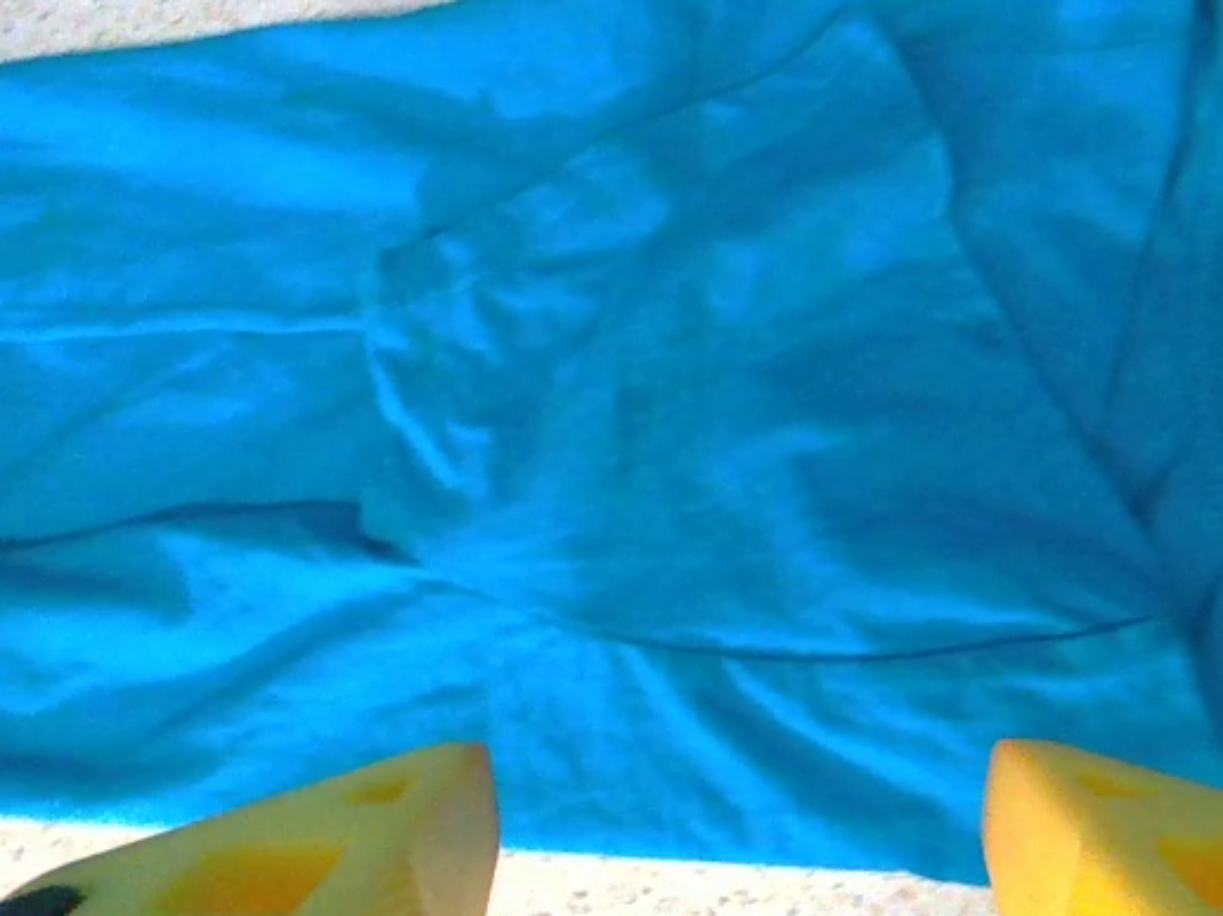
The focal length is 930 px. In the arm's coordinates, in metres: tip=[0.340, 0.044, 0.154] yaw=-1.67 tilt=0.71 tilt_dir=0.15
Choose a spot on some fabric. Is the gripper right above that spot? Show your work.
Fabric: pixel (703, 382)
Where the gripper would land: (852, 710)
Offset right in the image ≈ -0.037 m
Offset up in the image ≈ 0.085 m
Image right, in the arm's axes = (cos(yaw), sin(yaw)) = (cos(-1.67), sin(-1.67)) = (-0.099, -0.995)
Image up, in the arm's axes = (-sin(yaw), cos(yaw)) = (0.995, -0.099)
Move = offset right × image right + offset up × image up = -0.037 × (-0.099, -0.995) + 0.085 × (0.995, -0.099) = (0.088, 0.028) m
New position = tip + move = (0.340, 0.044) + (0.088, 0.028) = (0.428, 0.072) m
Distance to move = √(0.088² + 0.028²) = 0.092 m
Lined up (within 0.02 m)? 0.092 ≥ 0.02, so no
